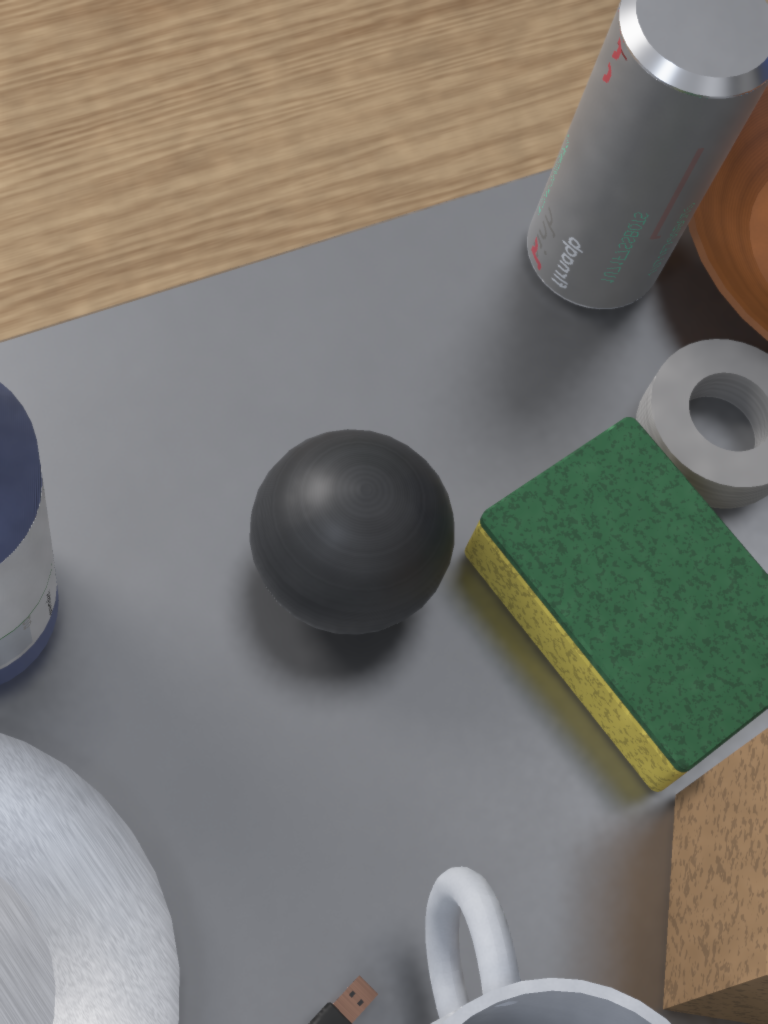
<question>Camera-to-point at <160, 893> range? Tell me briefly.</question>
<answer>0.463 meters or so.</answer>
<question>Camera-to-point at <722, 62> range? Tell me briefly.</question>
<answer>0.470 meters or so.</answer>
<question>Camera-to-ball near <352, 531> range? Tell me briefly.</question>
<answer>0.467 meters or so.</answer>
